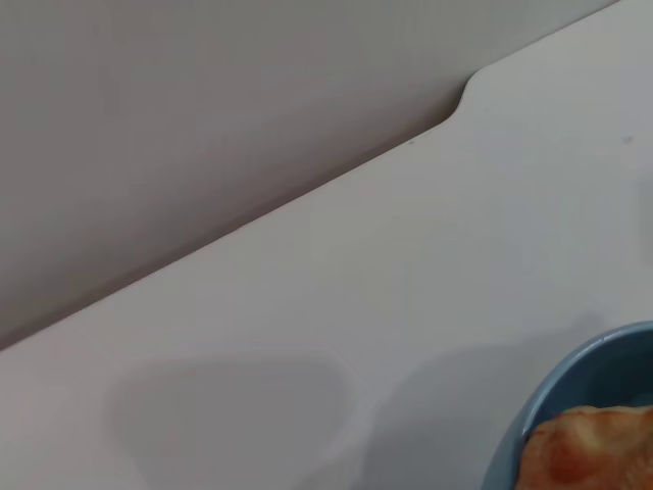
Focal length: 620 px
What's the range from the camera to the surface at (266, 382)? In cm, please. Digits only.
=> 29.1
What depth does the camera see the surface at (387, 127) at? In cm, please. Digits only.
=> 40.7
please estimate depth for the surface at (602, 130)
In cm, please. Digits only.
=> 40.4
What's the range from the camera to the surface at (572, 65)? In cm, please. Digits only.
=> 43.9
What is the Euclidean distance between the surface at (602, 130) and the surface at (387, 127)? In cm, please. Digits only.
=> 13.8
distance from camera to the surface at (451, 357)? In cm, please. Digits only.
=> 30.5
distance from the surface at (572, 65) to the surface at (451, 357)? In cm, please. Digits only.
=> 25.2
